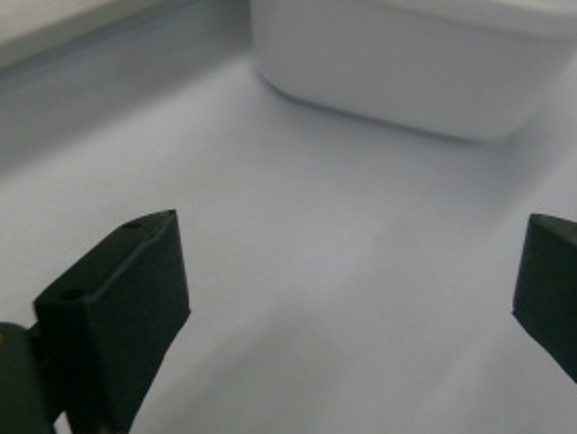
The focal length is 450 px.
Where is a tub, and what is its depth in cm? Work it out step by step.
Pixel: (432, 63)
Endpoints: (258, 70), (561, 70)
Span in the image = 561 − 258 = 303 px
Actual span ≈ 11.1 cm
Distance from the camera = focal length × actual span ÷ span in the image = 450 × 11.1 ÷ 303 = 16.5 cm
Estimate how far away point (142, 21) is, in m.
0.197
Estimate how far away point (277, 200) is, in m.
0.161
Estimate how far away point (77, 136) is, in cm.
16.5
